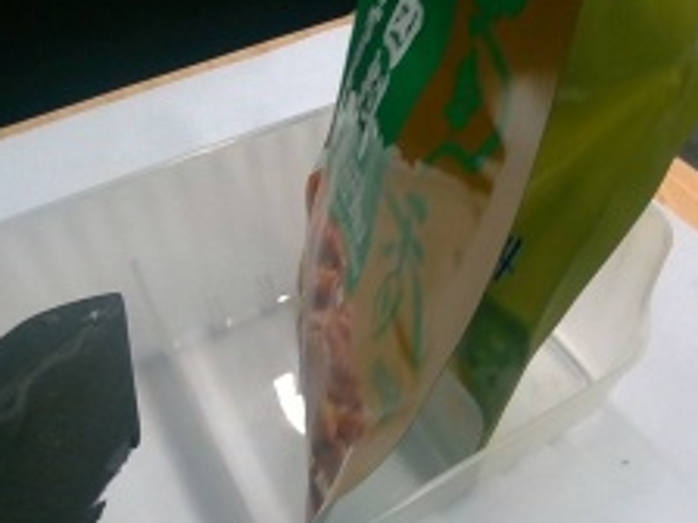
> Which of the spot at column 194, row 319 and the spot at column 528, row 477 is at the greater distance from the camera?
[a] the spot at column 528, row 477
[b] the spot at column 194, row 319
b
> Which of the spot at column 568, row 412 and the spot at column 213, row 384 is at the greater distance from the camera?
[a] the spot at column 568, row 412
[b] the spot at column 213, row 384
b
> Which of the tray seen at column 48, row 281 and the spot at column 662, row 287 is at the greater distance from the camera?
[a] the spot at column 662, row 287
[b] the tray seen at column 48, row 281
a
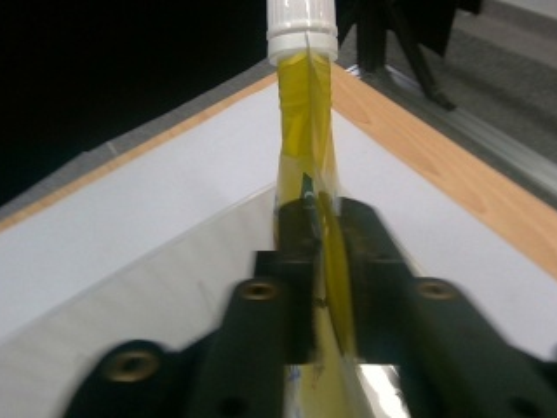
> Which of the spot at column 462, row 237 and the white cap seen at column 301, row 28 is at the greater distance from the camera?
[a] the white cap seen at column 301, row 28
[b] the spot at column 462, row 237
b
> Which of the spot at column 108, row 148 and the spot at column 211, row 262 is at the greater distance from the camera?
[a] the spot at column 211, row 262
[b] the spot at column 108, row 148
b
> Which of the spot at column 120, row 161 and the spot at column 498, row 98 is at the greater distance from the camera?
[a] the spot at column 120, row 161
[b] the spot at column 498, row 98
b
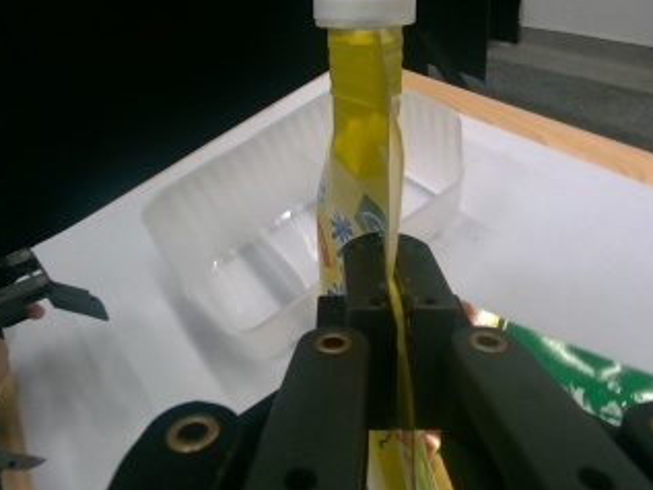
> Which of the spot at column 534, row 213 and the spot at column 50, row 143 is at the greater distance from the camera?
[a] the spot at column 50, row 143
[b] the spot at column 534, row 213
a
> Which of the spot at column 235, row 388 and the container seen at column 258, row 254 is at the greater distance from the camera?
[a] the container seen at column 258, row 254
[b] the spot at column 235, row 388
a
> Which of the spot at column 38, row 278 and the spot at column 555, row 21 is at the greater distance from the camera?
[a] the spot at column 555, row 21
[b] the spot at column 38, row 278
a
